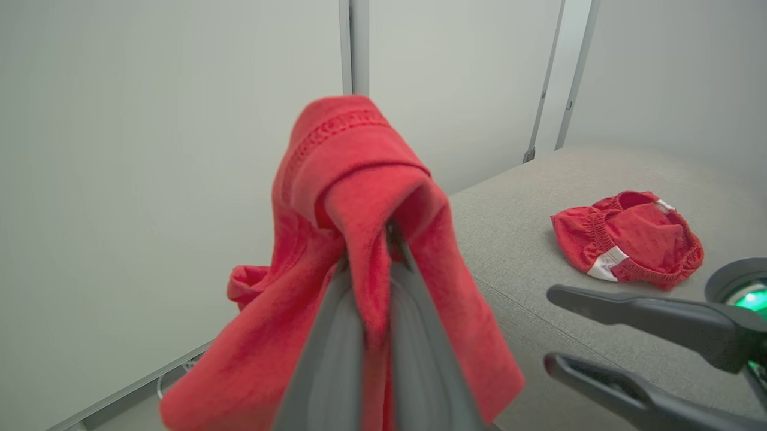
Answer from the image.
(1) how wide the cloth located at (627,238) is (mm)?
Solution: About 166 mm, judging by the image.
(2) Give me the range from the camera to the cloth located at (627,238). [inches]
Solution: Around 15.3 in.
